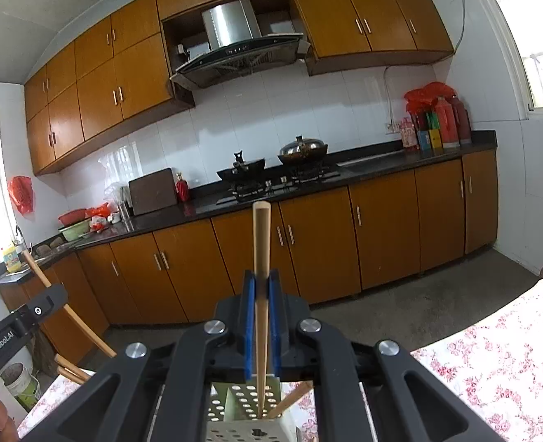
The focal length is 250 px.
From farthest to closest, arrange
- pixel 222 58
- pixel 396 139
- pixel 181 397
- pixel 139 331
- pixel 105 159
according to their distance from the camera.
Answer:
1. pixel 105 159
2. pixel 396 139
3. pixel 139 331
4. pixel 222 58
5. pixel 181 397

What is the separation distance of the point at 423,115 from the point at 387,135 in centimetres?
34.4

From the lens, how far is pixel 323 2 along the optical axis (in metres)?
1.143

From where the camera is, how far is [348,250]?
1.365 m

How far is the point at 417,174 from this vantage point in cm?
123.3

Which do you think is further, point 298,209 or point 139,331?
point 139,331

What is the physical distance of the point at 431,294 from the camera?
49.33 inches

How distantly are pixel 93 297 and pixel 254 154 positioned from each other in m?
1.644

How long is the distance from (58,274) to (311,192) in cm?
170.7

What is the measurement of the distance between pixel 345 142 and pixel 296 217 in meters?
0.807

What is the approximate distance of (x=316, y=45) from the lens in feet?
4.066

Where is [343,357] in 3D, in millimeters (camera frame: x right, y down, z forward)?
(21, 40, 64)

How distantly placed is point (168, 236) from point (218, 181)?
636 millimetres

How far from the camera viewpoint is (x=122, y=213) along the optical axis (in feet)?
6.009

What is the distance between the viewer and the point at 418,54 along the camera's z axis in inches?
50.60

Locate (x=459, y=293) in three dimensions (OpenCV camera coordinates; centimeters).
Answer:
(111.6, 43.3, 114.6)

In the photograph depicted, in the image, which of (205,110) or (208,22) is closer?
(208,22)

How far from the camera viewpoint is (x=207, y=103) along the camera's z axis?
1700mm

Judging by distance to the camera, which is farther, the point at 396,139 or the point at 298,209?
the point at 396,139

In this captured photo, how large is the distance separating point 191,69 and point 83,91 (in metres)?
0.942

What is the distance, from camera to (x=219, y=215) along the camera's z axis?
1.331 metres

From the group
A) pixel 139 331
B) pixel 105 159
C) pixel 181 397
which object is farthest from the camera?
pixel 105 159

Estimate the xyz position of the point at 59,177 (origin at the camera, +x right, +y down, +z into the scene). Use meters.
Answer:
(-2.127, -0.426, 1.854)
